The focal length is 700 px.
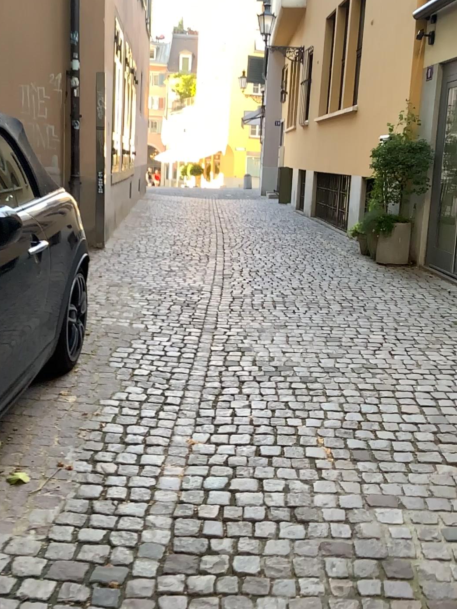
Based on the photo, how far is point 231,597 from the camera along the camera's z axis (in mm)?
2092

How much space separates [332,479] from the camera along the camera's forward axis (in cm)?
283

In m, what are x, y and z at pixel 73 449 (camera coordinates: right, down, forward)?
(-0.65, 0.61, 3.02)

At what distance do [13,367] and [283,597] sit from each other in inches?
52.7

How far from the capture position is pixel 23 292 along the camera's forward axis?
2748 mm

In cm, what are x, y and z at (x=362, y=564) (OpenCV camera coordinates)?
(42, 82, 226)

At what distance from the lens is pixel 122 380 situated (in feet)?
12.9

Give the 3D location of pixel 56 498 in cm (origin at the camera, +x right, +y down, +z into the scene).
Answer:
(-62, 70, 262)

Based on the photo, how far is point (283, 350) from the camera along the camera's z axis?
15.0ft

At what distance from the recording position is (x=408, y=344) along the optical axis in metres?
4.72

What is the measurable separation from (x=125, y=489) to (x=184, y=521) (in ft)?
1.07

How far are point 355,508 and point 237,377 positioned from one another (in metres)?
1.56

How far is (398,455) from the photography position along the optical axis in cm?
303

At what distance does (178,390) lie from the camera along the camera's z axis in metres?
3.83

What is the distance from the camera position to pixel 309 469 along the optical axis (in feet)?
9.58
